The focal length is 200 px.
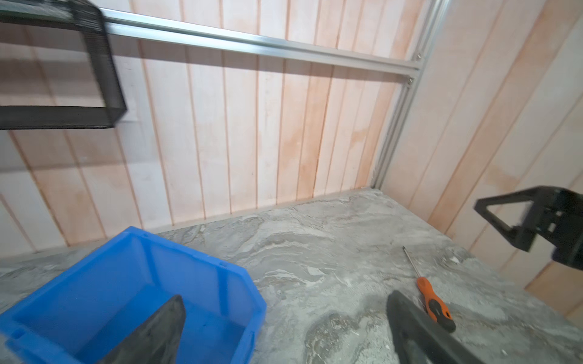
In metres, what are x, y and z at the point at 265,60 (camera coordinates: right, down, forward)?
(-0.047, -0.264, 0.457)

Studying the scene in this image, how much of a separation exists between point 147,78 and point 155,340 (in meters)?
0.45

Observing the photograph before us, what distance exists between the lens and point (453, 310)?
0.39 m

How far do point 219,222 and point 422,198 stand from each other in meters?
0.64

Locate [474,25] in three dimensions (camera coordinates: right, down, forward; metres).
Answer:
(0.470, -0.375, 0.508)

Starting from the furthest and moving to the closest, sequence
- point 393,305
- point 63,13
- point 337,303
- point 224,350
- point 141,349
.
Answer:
point 337,303 > point 224,350 > point 63,13 > point 393,305 > point 141,349

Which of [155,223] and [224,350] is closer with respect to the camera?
[224,350]

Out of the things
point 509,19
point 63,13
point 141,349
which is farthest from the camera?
point 509,19

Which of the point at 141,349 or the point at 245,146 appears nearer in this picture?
the point at 141,349

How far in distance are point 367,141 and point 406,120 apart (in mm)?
140

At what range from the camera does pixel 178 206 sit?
0.51 meters

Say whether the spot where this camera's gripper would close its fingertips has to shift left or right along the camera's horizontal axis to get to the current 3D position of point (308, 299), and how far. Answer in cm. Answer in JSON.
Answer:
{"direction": "right", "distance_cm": 4.1}

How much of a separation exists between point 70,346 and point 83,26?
0.37 metres

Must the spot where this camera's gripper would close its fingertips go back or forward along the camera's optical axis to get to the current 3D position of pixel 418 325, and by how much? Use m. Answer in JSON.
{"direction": "back", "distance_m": 0.021}

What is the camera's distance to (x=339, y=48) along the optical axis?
51.5 centimetres

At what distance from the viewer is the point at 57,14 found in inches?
8.37

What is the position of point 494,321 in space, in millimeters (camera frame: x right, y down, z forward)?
(386, 234, 377)

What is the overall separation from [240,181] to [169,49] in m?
0.30

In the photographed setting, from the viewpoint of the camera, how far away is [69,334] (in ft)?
0.85

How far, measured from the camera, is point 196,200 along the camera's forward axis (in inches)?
20.70

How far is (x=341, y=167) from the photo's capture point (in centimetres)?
70.3

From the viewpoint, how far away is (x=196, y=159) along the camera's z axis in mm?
484

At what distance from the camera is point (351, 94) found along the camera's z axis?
59.4 centimetres

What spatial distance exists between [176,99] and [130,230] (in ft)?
0.83

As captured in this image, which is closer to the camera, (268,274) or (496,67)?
(268,274)

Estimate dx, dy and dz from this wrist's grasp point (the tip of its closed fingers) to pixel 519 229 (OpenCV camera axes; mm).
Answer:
(258, -6, 130)

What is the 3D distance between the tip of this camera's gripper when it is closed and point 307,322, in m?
0.30
